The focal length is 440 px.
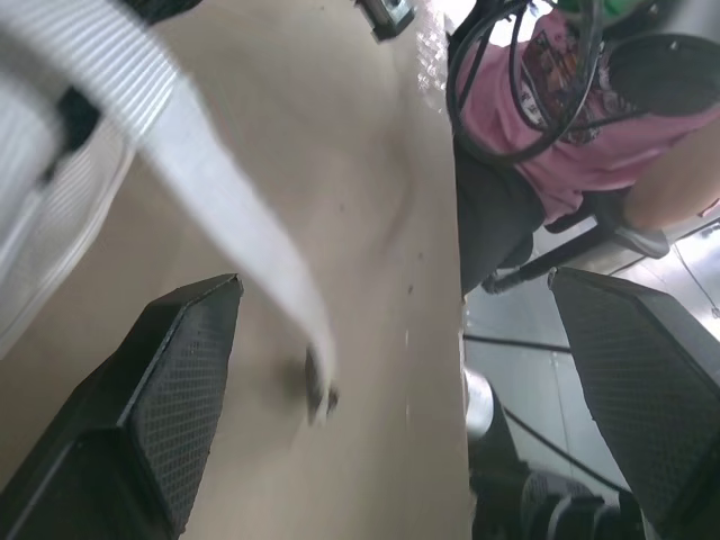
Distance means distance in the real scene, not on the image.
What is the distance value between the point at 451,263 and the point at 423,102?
4.12 inches

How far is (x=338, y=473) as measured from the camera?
121 millimetres

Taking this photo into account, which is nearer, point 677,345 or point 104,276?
point 677,345

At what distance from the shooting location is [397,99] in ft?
0.77

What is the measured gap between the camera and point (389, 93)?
23.3cm

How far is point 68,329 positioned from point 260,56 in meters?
0.13

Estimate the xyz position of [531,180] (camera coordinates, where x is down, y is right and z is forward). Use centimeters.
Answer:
(-16.2, 33.1, 87.4)

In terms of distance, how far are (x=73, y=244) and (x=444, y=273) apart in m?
0.14

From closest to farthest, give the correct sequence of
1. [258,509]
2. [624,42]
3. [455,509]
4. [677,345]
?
[677,345], [258,509], [455,509], [624,42]

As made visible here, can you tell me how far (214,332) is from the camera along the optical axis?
8.4cm

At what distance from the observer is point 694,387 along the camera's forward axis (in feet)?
0.20

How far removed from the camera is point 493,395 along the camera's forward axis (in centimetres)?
35.6

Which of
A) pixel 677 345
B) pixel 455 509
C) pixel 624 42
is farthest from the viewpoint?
pixel 624 42

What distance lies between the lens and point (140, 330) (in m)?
0.07

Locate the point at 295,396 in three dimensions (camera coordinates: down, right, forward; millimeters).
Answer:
(37, -19, 123)

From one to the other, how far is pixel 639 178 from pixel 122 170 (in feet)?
2.83

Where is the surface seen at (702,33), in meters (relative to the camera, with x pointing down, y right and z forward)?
(-0.107, 0.159, 0.208)

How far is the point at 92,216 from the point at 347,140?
0.365ft

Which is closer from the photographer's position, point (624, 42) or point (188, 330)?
point (188, 330)

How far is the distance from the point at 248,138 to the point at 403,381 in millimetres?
100

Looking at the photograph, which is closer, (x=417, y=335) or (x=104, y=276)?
(x=104, y=276)

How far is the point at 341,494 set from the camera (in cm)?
11.8

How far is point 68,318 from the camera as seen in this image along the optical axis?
3.83 inches
